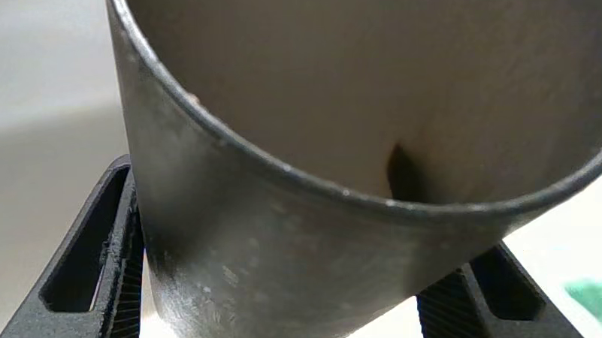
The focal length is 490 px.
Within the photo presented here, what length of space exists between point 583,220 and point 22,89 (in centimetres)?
38.2

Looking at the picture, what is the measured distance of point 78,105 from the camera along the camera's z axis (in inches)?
15.10

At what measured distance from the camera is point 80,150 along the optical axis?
372 millimetres

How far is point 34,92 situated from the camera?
0.37 metres

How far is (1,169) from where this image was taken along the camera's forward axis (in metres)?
0.34

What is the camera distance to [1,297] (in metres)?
0.28

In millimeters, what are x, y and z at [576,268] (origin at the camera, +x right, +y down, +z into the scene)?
(120, 44, 231)

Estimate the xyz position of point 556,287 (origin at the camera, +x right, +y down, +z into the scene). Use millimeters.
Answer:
(109, 51, 224)

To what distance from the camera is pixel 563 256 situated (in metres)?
0.23

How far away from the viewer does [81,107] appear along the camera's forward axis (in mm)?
384

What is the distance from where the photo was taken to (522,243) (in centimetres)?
24.0

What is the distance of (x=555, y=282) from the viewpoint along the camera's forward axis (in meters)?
0.23

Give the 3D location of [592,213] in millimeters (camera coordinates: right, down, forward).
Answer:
(147, 23, 270)
